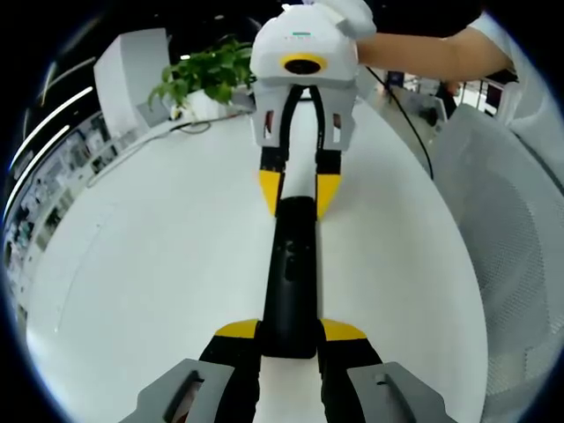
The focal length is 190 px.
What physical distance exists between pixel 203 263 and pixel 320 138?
0.161 metres

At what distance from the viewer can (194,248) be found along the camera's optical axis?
180 millimetres

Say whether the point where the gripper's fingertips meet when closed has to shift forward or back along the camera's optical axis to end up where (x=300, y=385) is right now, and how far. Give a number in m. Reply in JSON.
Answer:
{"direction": "back", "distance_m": 0.029}

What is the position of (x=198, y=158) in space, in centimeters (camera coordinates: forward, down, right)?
(33.5, -14.1, -19.2)

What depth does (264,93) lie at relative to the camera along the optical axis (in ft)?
0.433

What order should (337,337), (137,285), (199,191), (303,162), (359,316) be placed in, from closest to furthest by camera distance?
(337,337)
(359,316)
(137,285)
(199,191)
(303,162)

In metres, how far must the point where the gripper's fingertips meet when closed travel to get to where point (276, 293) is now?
0.010

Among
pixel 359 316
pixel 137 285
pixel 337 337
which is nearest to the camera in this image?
pixel 337 337

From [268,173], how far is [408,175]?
22.5cm

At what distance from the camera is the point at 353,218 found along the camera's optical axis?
0.195 metres

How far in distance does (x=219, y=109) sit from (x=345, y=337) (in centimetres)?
71.8

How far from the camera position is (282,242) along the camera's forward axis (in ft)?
0.516

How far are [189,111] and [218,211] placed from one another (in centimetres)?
61.6

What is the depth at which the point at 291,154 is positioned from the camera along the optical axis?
0.299 m

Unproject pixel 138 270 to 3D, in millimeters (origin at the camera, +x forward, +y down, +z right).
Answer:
(162, 51, -180)

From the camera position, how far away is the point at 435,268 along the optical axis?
0.143 metres

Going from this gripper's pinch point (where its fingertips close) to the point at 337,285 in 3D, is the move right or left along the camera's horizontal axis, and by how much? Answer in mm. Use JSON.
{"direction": "right", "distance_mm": 40}

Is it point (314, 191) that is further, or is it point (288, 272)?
point (314, 191)

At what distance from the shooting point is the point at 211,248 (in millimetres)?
179

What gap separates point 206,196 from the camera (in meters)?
0.239

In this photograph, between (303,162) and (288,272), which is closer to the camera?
(288,272)

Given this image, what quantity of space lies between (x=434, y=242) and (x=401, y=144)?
0.916ft

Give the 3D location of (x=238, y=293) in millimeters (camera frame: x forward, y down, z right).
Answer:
(146, 56, -45)

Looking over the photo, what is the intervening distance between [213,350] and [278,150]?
15.4 centimetres

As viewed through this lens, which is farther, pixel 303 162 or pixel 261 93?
pixel 303 162

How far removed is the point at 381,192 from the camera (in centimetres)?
22.1

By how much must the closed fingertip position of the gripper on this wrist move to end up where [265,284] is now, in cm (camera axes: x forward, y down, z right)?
(2.7, -0.2, -1.9)
